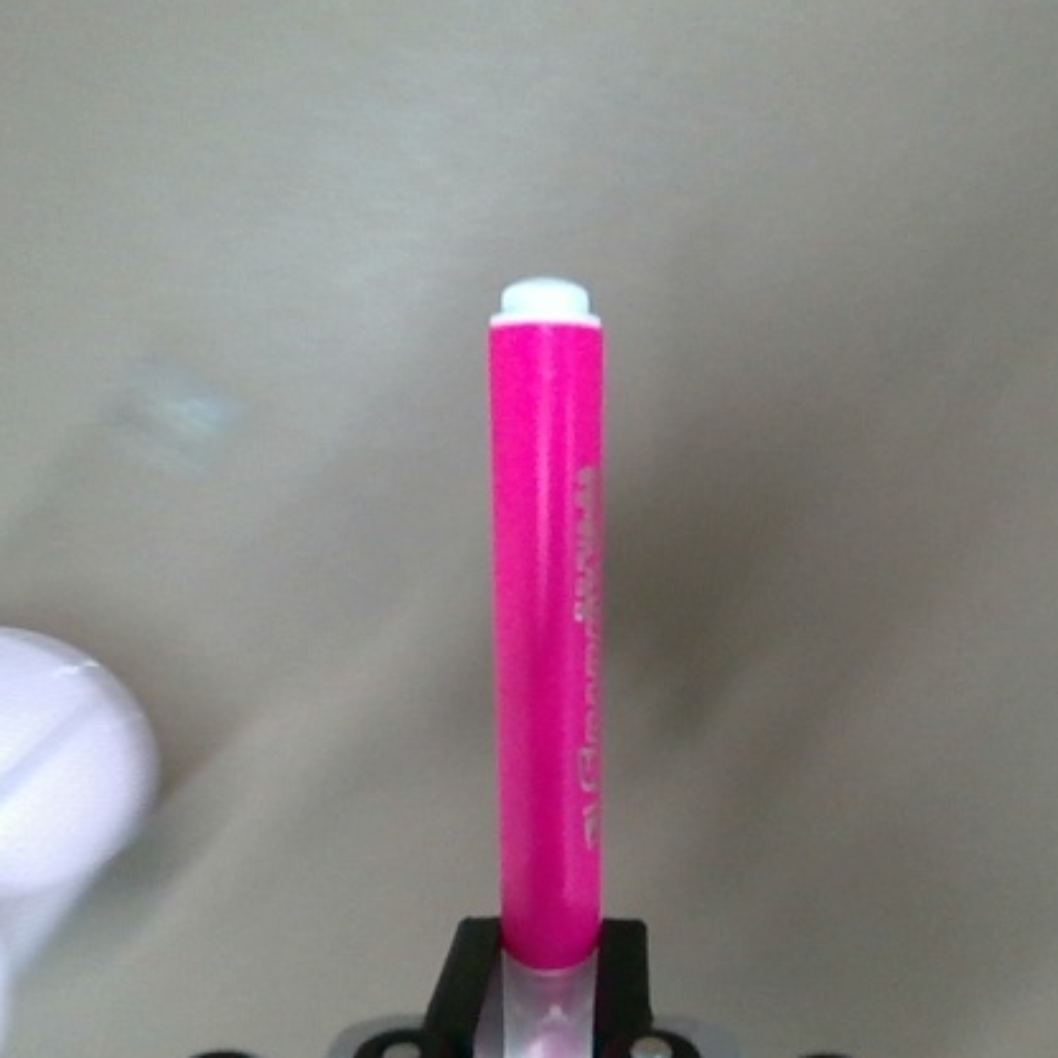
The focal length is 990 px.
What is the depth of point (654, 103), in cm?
22.3
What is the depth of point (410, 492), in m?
0.252
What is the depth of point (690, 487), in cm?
25.6
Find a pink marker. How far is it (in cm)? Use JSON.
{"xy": [542, 334], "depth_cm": 12.1}
